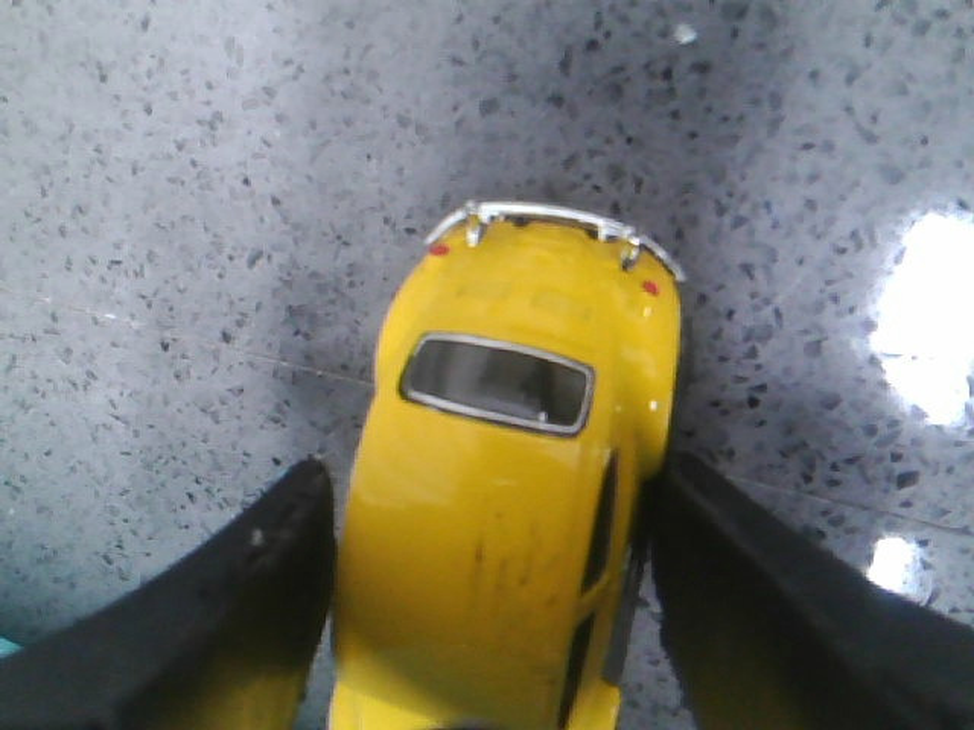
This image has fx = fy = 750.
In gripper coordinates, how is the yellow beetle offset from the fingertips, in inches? It's 0.1 in to the right, 1.1 in up and 0.7 in back.
